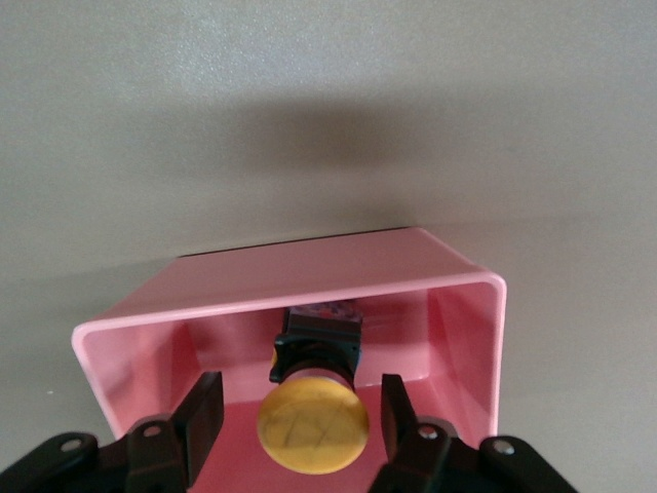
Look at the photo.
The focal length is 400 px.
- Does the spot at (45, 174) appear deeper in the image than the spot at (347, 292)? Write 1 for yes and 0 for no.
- 1
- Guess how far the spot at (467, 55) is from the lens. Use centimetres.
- approx. 16.8cm
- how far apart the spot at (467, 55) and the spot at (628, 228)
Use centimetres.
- approx. 12.3cm
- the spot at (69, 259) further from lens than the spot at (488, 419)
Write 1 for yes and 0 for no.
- 1
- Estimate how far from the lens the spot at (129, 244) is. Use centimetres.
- approx. 19.1cm
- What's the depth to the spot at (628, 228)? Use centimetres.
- approx. 20.1cm
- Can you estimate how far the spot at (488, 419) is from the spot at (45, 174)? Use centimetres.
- approx. 21.6cm
